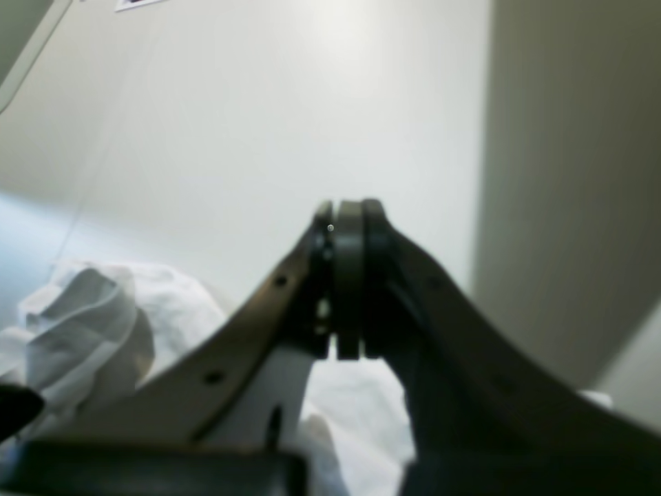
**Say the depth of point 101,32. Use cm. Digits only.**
57.5

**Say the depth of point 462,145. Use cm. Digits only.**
29.0

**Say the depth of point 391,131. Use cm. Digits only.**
32.0

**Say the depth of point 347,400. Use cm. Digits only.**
24.8

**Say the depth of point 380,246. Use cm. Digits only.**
9.6

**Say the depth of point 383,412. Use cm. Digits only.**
23.8

